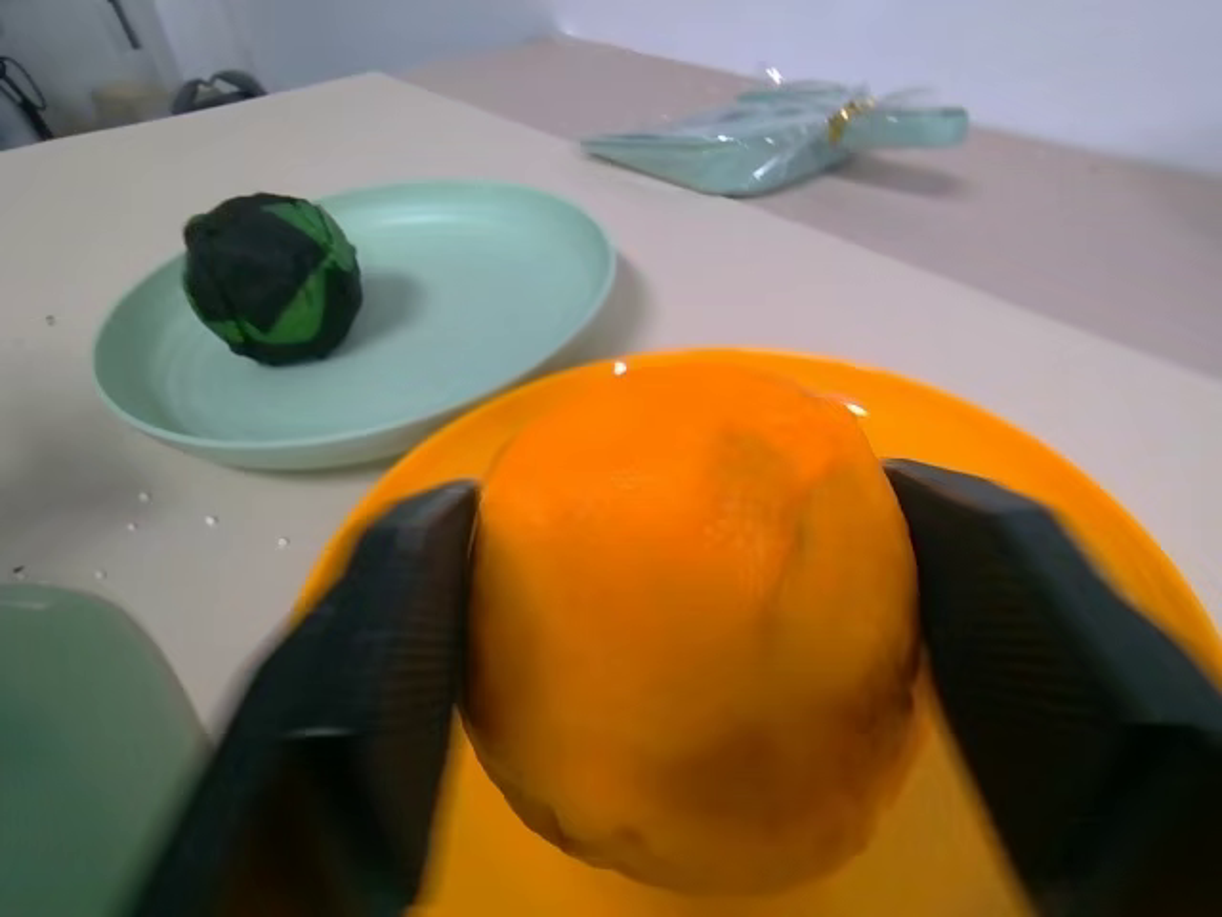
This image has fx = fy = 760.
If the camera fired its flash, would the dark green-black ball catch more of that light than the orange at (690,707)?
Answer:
no
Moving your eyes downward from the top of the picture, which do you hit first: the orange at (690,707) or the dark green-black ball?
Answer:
the dark green-black ball
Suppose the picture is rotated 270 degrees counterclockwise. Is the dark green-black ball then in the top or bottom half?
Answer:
top
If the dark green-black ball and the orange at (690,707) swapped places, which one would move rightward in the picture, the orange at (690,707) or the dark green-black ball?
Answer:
the dark green-black ball
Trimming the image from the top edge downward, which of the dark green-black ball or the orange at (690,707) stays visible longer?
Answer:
the orange
